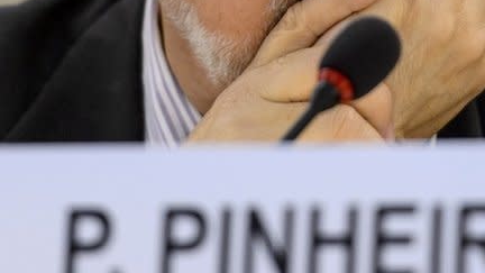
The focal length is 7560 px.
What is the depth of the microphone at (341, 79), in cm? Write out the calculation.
Opposite edges: (281, 142), (395, 29)
Actual span across the view ≈ 7.1 cm
Span in the image = sqrt((395 - 281)^2 + (142 - 29)^2) = 161 px
Depth = focal length * actual span / span in the image = 7560 * 7.1 / 161 = 333.4 cm
